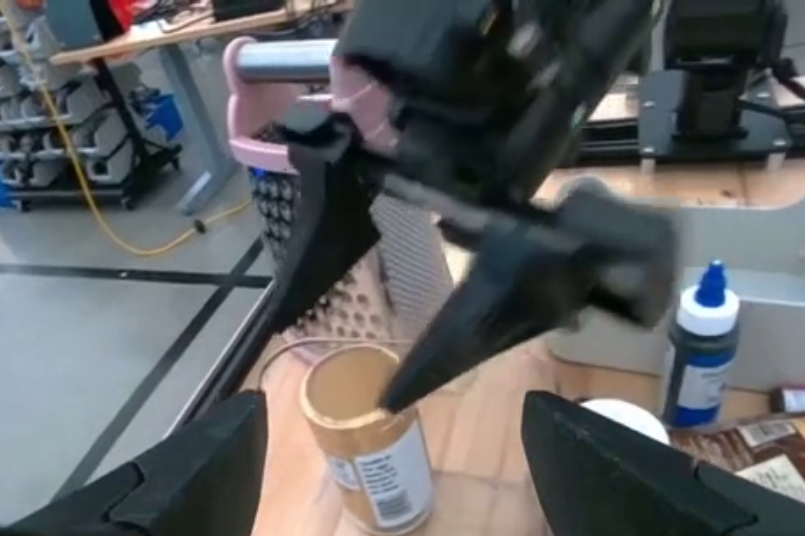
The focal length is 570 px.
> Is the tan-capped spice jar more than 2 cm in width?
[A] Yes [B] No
A
